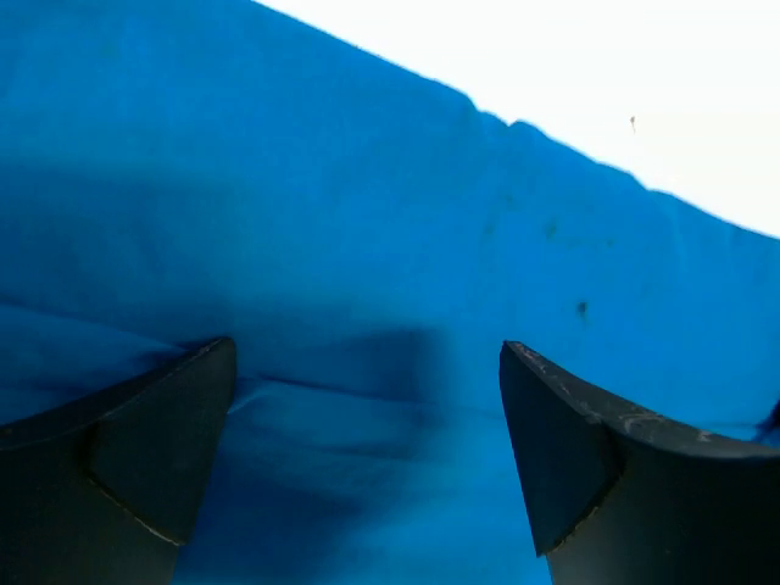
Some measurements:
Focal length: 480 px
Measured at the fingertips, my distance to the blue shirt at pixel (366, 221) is 4.3 centimetres.
